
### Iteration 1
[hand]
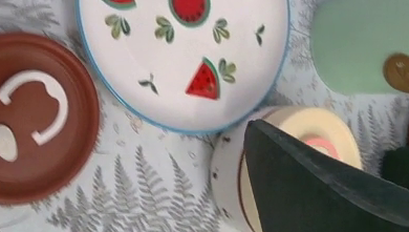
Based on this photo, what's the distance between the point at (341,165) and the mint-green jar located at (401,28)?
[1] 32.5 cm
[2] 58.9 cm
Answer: [1]
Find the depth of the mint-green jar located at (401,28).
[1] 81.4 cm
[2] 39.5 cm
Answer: [2]

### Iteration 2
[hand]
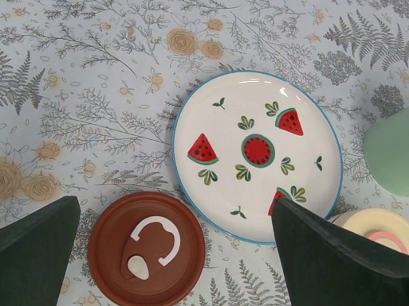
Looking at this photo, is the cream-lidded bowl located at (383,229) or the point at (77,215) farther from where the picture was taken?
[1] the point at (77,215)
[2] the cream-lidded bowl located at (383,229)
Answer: [2]
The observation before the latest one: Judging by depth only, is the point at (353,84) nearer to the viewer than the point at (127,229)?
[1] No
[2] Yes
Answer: [1]
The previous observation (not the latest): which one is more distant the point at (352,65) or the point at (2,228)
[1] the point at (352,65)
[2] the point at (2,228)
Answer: [1]
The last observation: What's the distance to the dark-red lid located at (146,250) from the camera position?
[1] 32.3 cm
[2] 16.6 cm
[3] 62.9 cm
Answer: [1]
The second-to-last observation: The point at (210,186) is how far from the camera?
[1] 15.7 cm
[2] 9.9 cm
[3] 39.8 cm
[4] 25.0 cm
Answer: [3]
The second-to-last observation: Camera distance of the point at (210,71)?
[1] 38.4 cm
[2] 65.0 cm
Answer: [1]
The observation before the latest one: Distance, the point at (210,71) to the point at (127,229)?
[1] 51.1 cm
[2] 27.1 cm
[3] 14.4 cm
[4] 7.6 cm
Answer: [3]
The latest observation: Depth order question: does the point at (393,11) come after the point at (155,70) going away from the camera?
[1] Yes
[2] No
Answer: [1]
